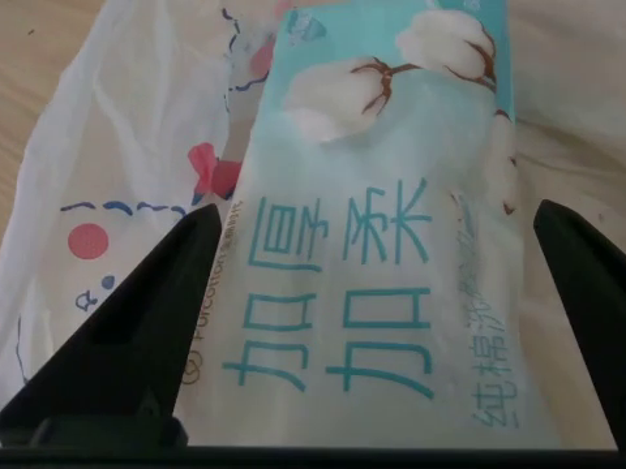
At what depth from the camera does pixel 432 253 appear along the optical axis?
0.11 m

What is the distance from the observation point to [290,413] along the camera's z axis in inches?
3.65

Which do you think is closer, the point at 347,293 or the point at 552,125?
the point at 347,293

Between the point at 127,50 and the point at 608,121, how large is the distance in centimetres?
19.6

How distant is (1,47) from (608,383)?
1.609ft

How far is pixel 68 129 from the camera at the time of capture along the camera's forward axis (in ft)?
0.46

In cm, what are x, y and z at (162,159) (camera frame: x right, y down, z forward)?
(-5.7, -2.9, 17.0)

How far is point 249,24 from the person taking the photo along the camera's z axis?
0.21 metres

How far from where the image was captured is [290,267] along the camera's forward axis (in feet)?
0.36

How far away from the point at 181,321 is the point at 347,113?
84mm

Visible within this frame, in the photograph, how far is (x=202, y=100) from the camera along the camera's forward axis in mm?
190

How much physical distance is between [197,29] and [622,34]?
17.9 cm

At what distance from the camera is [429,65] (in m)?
0.15

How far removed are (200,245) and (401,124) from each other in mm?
71

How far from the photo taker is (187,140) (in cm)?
18.0

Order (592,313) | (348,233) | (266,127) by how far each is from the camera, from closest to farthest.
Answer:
(592,313) → (348,233) → (266,127)

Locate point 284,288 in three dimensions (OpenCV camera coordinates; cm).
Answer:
(-0.7, 1.3, 10.7)

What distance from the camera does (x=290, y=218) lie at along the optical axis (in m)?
0.12

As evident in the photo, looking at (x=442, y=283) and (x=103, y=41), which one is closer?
(x=442, y=283)

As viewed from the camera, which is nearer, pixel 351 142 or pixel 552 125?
pixel 351 142

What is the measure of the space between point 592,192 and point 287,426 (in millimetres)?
166

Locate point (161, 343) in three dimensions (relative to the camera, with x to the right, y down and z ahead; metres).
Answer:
(-0.029, 0.021, 0.085)

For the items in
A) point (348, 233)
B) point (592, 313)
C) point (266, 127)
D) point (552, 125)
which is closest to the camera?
point (592, 313)
